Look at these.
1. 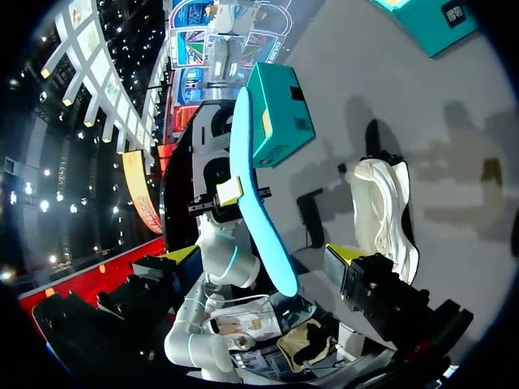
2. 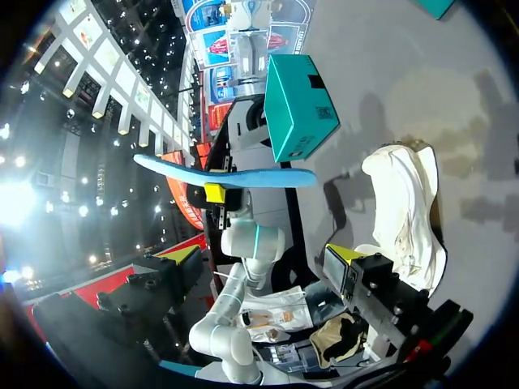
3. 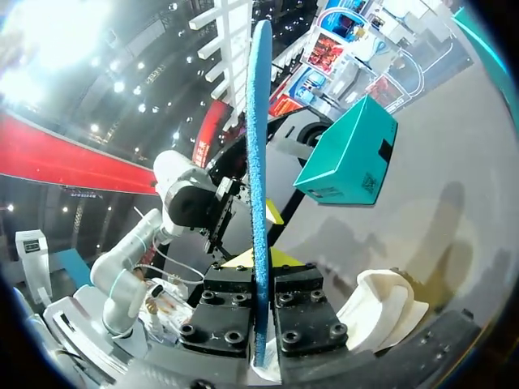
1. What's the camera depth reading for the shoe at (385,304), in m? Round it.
0.1 m
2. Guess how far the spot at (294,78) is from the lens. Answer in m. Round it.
6.5 m
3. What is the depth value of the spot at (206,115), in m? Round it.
6.3 m
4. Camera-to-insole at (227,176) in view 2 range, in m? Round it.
0.2 m
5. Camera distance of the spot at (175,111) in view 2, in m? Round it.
6.6 m
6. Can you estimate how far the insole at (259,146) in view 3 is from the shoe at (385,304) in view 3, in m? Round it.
0.2 m
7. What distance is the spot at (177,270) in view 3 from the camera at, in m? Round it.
2.4 m
